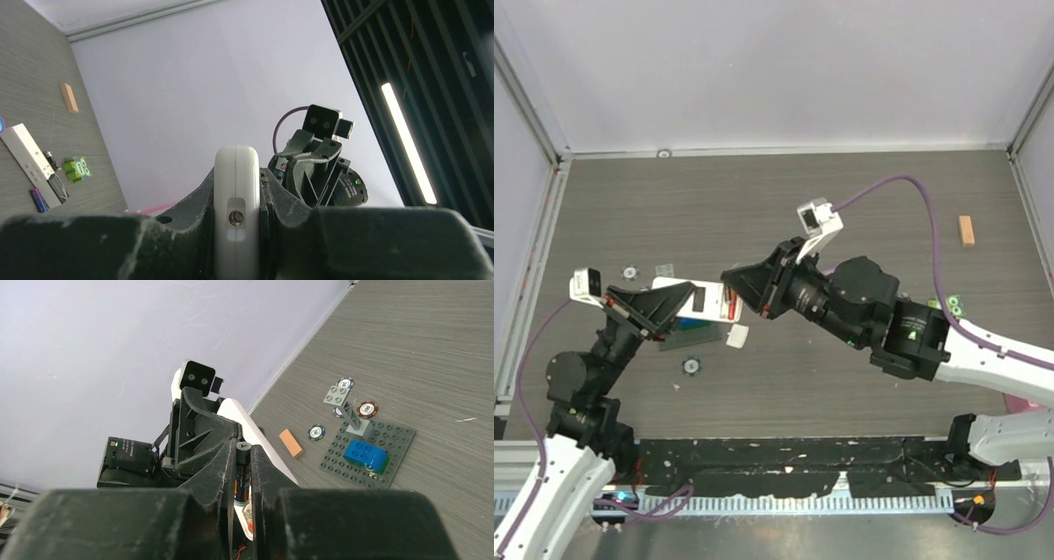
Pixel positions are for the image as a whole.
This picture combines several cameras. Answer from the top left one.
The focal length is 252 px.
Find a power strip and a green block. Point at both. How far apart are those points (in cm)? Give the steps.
Power strip: at (24, 151), depth: about 40.6 cm
Green block: at (76, 167), depth: about 54.2 cm
Gap in the image plane: about 4.2 cm
Depth gap = 54.2 - 40.6 = 13.6 cm
Total distance = sqrt(gap in the image plane^2 + depth gap^2) = sqrt(4.2^2 + 13.6^2) = 14.2 cm
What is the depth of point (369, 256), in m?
0.031
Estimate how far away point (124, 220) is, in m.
0.034
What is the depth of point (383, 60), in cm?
226.5
